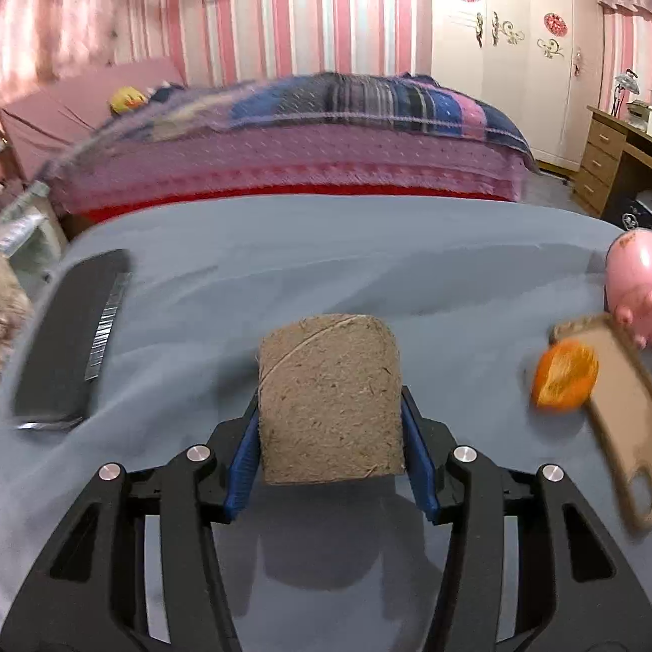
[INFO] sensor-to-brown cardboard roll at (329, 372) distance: 9.7 cm
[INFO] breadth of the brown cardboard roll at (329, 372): 4.6 cm
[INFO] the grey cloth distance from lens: 18.4 cm
